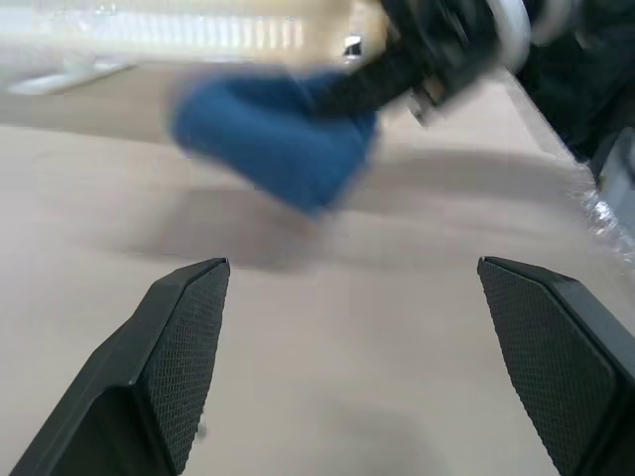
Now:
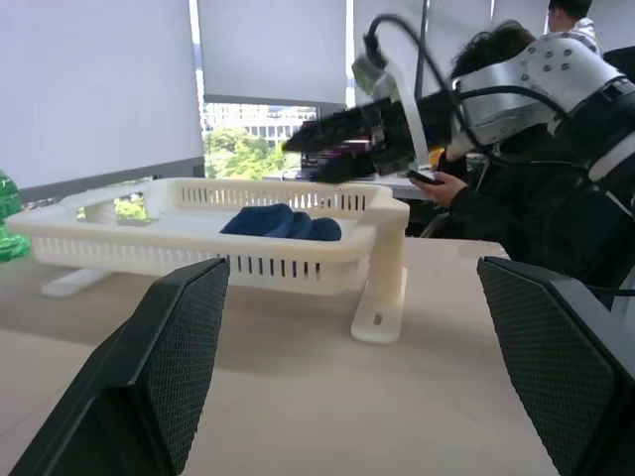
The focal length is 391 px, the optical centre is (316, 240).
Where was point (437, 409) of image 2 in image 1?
[417, 173]
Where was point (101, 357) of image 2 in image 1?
on the gripper
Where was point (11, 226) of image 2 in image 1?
out of view
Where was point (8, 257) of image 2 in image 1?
out of view
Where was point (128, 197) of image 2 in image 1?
out of view
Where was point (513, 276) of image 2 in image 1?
on the gripper
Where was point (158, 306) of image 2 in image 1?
on the gripper
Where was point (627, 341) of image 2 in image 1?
on the gripper
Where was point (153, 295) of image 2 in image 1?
on the gripper
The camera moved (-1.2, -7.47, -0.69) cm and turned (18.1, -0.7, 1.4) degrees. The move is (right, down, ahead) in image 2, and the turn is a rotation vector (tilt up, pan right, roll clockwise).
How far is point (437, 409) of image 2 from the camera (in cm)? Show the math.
Match in image 1: (417, 173)
Lens distortion: small
With the camera's turn undone = (417, 173) rotated by (-18.1, 0.7, -1.4) degrees = (422, 295)
Shift in y = 295 - 409 = -114 px
Pixels from centre = 295 - 240 = 55 px
Depth = (focal length * move down - pixels from centre * move ahead) / shift = (391 * (-7.47) - 55 * (-0.69)) / (-114) = (-2920.77 - (-37.95)) / (-114) = -2882.82 / (-114) = 25.3 cm
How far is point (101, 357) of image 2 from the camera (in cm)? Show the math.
Match in image 1: it moves with the camera, so can't triangulate
Estimated depth ≈ 6.1 cm
